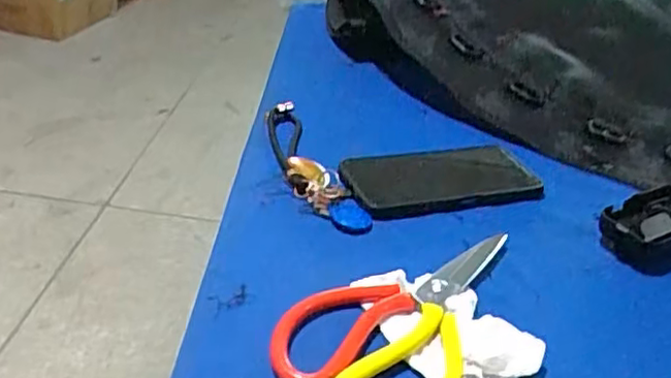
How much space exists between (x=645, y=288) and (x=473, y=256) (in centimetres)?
13.2

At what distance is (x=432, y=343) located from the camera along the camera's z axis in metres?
0.419

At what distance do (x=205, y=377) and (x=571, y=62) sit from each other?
59.8 centimetres

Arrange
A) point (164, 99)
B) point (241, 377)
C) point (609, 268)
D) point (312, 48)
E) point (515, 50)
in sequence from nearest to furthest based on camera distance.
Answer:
1. point (241, 377)
2. point (609, 268)
3. point (515, 50)
4. point (312, 48)
5. point (164, 99)

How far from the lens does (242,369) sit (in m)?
0.399

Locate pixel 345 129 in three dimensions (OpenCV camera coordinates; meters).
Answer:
(0.011, -0.068, 0.793)

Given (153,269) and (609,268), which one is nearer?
(609,268)

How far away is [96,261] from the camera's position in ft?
5.462

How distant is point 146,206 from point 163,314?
516 millimetres

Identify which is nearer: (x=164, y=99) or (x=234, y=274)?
(x=234, y=274)

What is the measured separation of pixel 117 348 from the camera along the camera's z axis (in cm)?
137.7

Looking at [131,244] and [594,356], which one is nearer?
[594,356]

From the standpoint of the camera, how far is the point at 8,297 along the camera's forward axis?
59.90 inches

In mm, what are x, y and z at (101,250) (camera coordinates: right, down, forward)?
(-576, 151, 1706)

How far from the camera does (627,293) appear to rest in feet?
1.648

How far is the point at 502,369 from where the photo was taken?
404 mm

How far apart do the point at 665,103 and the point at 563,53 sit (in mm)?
127

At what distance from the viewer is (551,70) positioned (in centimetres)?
77.3

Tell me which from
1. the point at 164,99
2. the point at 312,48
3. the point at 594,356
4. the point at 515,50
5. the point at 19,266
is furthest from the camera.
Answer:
the point at 164,99

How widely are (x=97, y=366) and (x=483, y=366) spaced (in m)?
1.115

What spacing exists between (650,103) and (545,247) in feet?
1.101

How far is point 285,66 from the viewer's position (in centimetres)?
91.3

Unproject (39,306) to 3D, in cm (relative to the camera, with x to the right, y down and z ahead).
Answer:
(-62.8, 24.9, 147.2)
